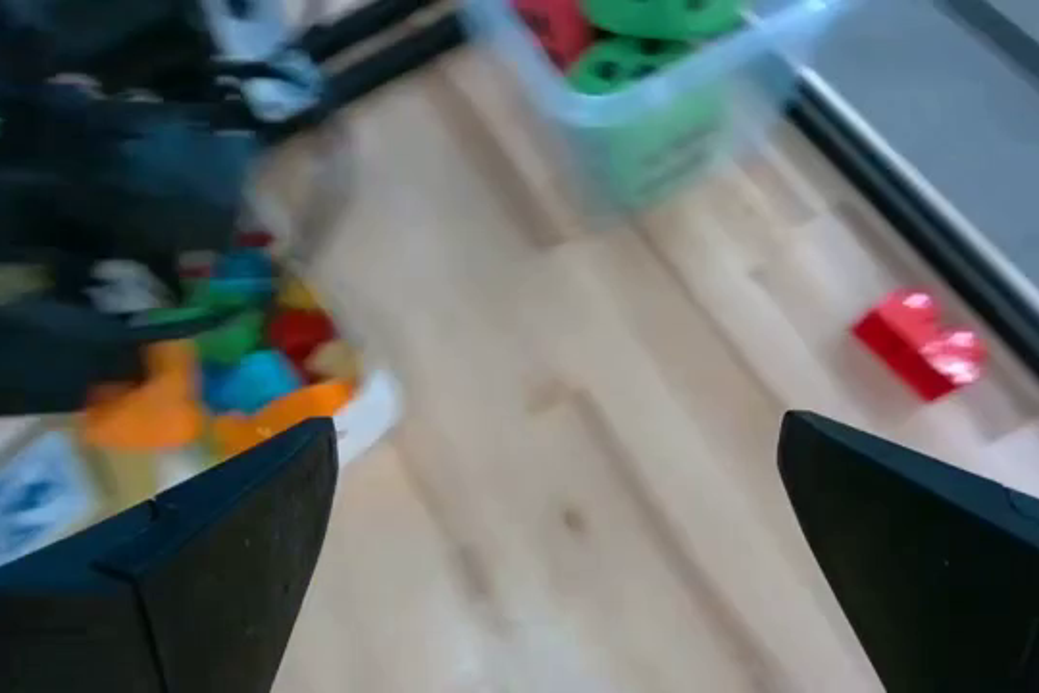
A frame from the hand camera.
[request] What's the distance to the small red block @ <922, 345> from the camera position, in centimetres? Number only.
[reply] 35.3
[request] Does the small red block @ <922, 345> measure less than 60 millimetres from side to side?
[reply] Yes.
